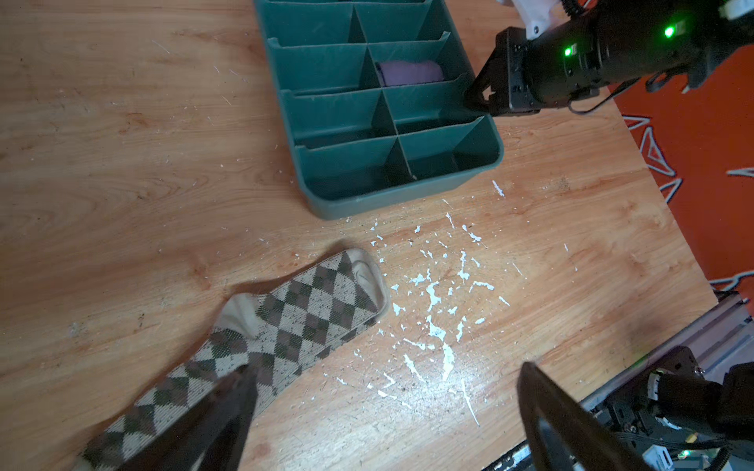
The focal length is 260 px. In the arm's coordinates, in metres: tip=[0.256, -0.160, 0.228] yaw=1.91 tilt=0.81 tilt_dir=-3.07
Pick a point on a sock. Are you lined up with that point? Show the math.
Sock: at (276, 331)
Spot straight below the gripper: (328, 339)
Error right in the image: about -0.053 m
Error up in the image: about 0.008 m
Image right, in the arm's axes = (cos(yaw), sin(yaw)) = (cos(1.91), sin(1.91)) = (-0.333, 0.943)
Image up, in the arm's axes = (-sin(yaw), cos(yaw)) = (-0.943, -0.333)
Move = error right * image right + error up * image up = -0.053 * (-0.333, 0.943) + 0.008 * (-0.943, -0.333) = (0.010, -0.053) m
New position = tip + move = (0.256, -0.160) + (0.010, -0.053) = (0.266, -0.213) m
Distance to move = sqrt(0.010^2 + (-0.053)^2) = 0.054 m
Lined up (within 0.02 m)? 0.054 >= 0.02, so no
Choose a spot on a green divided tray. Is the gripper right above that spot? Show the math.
Green divided tray: at (386, 146)
Spot straight below the gripper: (328, 339)
Error right in the image: about 0.052 m
Error up in the image: about 0.199 m
Image right, in the arm's axes = (cos(yaw), sin(yaw)) = (cos(1.91), sin(1.91)) = (-0.333, 0.943)
Image up, in the arm's axes = (-sin(yaw), cos(yaw)) = (-0.943, -0.333)
Move = error right * image right + error up * image up = 0.052 * (-0.333, 0.943) + 0.199 * (-0.943, -0.333) = (-0.205, -0.017) m
New position = tip + move = (0.256, -0.160) + (-0.205, -0.017) = (0.051, -0.177) m
Distance to move = sqrt((-0.205)^2 + (-0.017)^2) = 0.206 m
Lined up (within 0.02 m)? 0.206 >= 0.02, so no
